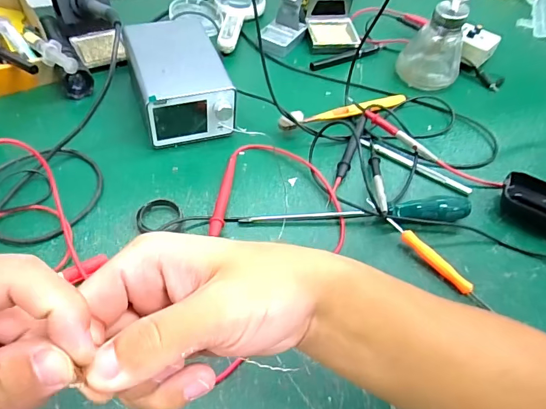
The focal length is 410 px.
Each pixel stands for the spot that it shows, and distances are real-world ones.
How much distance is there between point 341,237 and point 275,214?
0.232 ft

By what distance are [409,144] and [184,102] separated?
0.848ft

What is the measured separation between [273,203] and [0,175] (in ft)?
0.931

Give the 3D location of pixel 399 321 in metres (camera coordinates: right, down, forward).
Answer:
(0.067, 0.063, 0.223)

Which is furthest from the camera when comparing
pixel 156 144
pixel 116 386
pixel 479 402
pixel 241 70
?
pixel 241 70

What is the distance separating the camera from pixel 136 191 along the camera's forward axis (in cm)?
43.0

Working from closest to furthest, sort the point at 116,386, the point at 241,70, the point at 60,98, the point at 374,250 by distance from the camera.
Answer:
the point at 116,386
the point at 374,250
the point at 60,98
the point at 241,70

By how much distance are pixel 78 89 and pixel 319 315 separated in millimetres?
446

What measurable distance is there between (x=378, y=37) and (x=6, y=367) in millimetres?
668

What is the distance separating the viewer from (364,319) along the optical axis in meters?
0.219

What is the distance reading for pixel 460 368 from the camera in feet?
0.740

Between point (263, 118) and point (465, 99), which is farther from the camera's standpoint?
point (465, 99)

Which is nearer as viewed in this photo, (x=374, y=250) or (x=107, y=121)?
(x=374, y=250)

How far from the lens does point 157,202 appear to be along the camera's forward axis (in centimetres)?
40.9

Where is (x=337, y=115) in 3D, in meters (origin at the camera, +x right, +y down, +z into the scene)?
(0.077, -0.106, 0.528)

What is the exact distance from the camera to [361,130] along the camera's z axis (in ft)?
1.684

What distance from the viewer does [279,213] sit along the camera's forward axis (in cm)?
43.4

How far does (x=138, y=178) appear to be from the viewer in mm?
443

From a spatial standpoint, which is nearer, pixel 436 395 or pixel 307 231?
pixel 436 395

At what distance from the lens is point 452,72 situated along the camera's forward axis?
0.597 meters

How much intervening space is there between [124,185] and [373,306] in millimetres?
310

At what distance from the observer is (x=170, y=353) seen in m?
0.152

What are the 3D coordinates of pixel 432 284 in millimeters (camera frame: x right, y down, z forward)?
(150, 77, 402)
